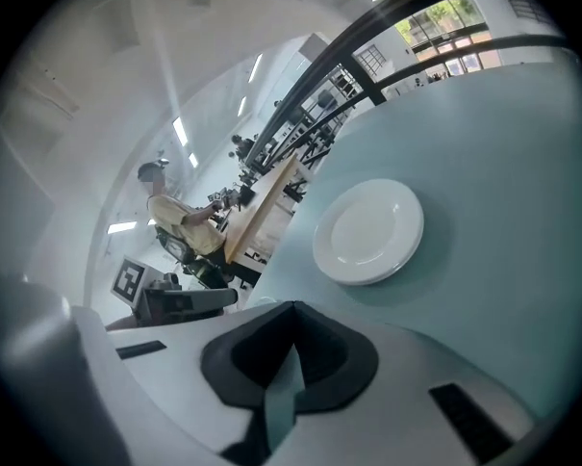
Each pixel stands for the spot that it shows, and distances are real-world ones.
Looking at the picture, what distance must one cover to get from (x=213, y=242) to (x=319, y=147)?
7.969 ft

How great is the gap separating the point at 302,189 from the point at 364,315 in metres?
1.879

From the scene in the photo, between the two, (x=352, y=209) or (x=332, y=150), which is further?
(x=332, y=150)

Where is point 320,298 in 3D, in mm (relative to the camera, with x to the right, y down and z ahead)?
(40, 90, 187)

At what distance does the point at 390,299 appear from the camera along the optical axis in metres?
0.119

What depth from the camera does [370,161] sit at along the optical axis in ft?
0.799

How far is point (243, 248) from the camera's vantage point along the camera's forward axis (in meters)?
0.830

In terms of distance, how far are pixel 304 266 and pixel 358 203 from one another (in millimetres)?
137

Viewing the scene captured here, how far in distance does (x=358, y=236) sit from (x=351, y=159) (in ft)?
0.709

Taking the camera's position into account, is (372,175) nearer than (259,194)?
Yes

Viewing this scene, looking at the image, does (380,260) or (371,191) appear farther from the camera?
(371,191)

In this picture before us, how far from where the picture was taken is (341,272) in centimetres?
17.2

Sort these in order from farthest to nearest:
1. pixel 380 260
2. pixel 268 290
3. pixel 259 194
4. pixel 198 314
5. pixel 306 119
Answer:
pixel 306 119 → pixel 259 194 → pixel 268 290 → pixel 198 314 → pixel 380 260

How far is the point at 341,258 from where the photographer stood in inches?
7.45

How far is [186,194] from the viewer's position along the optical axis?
193.65 inches

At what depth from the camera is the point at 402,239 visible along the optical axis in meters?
0.127

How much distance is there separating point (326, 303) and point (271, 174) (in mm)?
1123

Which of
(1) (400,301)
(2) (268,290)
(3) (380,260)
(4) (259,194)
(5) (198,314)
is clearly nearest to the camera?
(1) (400,301)

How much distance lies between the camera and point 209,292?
0.182 meters

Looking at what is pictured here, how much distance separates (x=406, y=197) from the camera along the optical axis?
14.1cm

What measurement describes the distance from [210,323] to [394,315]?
0.486 feet

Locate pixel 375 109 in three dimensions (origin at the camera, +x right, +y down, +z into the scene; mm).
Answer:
(261, -386, 329)

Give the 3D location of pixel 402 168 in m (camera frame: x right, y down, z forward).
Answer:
(0.169, -0.099, 0.177)
